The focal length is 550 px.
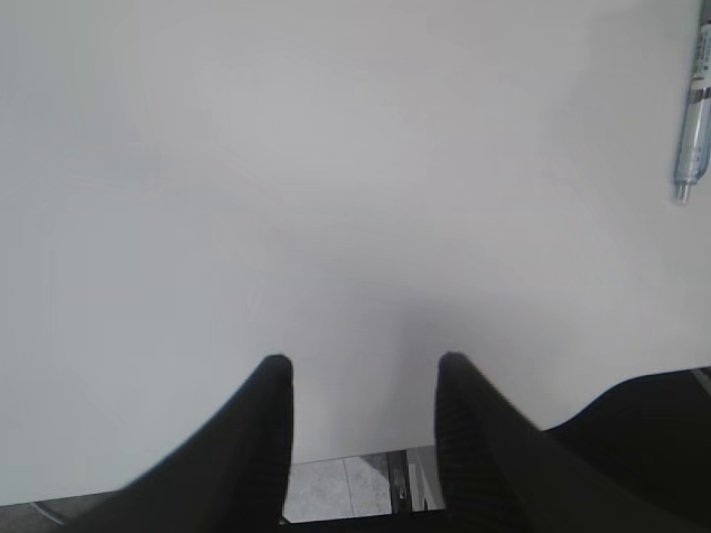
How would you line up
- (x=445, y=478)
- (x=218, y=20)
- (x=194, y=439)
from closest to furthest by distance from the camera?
(x=194, y=439) → (x=445, y=478) → (x=218, y=20)

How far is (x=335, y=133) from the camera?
0.999 ft

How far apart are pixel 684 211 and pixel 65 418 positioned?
1.218 ft

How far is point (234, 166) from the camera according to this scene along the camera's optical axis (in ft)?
1.009

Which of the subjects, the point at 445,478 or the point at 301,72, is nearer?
the point at 445,478

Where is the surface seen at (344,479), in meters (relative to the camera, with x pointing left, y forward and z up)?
(0.023, 1.135, -0.432)

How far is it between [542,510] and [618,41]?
30.0 cm

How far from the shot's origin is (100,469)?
32.9cm

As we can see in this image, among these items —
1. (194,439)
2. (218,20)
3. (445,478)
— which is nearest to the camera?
(194,439)

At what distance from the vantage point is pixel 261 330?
0.318 m

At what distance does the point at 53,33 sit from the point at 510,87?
253mm

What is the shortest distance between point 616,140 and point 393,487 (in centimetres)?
87.0

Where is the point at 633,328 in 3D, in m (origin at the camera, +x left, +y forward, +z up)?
(-0.158, 0.317, -0.035)

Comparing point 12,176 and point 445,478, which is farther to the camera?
point 12,176

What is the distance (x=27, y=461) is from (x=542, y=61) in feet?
1.220

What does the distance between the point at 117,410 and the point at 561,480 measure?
306 millimetres

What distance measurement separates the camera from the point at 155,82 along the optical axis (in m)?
0.303

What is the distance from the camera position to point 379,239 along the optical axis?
0.311m

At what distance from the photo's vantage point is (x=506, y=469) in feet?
0.251

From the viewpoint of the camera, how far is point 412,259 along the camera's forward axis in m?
0.313

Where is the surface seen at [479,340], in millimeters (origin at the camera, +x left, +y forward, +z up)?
(-71, 318, -43)

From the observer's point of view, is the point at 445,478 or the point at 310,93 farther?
the point at 310,93

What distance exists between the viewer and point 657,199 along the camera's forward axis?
0.308 m
